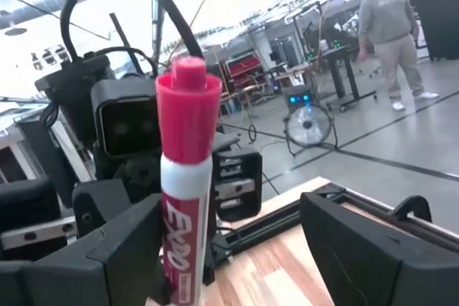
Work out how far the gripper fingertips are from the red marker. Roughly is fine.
~6 centimetres

